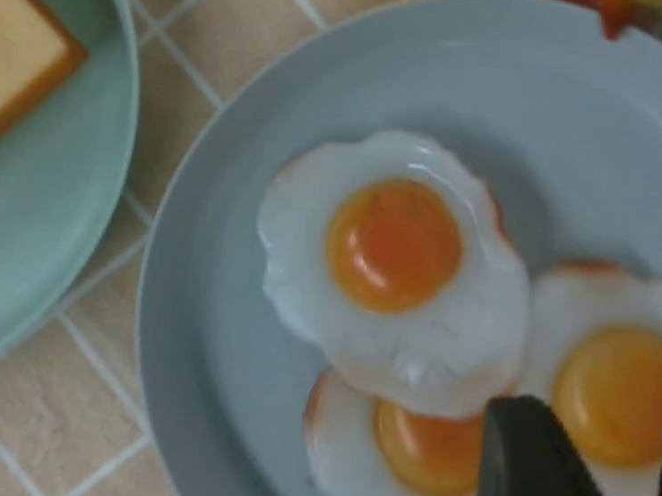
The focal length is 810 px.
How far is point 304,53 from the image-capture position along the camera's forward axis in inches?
9.14

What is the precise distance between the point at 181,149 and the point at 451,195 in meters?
0.084

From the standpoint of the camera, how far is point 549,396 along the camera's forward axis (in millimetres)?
234

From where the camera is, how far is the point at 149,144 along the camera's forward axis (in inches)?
9.87

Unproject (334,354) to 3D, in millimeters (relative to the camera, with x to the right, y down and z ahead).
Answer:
(1, 31, 236)

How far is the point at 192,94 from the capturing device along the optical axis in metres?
0.251

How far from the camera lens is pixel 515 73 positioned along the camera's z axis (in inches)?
9.58

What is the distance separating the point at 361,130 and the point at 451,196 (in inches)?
1.36

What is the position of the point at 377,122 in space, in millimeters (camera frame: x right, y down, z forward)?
(14, -38, 247)

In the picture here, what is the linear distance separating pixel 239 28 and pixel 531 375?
0.446ft

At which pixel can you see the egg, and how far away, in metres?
(394, 269), 0.230 metres

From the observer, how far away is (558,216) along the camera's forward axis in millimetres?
246

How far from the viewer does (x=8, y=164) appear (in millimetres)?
248

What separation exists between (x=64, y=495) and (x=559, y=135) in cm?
18.6

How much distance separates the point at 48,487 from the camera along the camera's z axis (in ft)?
0.811
